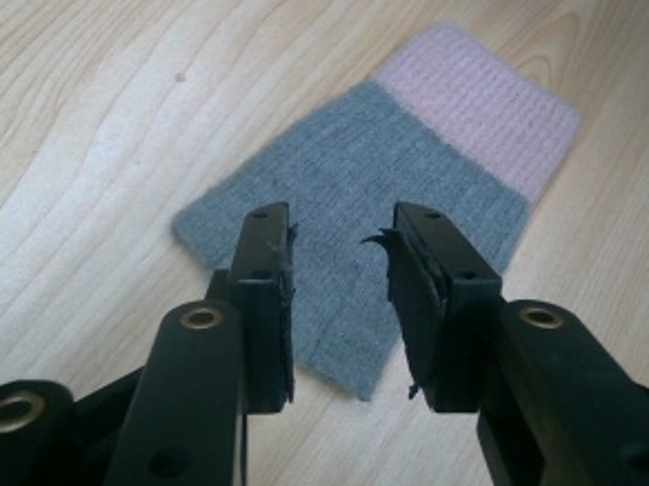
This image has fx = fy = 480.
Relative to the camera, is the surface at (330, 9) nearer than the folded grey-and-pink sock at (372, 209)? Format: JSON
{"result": false}
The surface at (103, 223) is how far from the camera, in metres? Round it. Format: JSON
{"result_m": 0.17}
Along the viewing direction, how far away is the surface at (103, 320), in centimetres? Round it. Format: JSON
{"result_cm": 16}
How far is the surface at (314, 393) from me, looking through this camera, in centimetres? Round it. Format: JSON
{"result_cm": 17}
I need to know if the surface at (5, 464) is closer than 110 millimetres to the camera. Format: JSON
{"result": true}
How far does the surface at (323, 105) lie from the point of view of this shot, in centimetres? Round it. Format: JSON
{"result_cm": 20}
